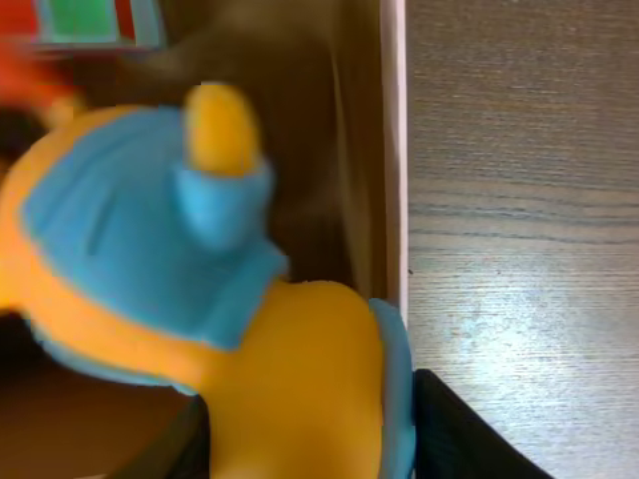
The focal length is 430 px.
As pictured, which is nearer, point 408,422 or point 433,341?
point 408,422

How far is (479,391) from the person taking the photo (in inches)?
9.73

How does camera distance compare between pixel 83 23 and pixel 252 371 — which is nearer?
pixel 252 371

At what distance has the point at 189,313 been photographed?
88 millimetres

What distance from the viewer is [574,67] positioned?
7.64 inches

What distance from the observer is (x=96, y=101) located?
0.181 meters

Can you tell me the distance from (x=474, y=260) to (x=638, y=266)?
3.77 inches

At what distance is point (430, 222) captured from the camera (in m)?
0.212

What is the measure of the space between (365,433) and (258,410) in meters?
0.021

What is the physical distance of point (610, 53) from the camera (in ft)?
0.635

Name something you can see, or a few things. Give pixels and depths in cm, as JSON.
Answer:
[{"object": "plush toy", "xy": [143, 253], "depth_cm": 9.0}]

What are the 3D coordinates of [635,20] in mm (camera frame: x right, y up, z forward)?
(143, 99, 190)

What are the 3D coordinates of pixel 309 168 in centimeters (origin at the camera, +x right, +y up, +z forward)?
(-0.4, 3.2, 19.7)

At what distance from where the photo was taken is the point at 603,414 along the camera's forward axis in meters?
0.262

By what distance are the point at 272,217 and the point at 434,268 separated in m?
0.086

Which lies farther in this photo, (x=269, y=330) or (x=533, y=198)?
(x=533, y=198)

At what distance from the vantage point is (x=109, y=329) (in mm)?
88

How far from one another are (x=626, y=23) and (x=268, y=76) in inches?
6.42
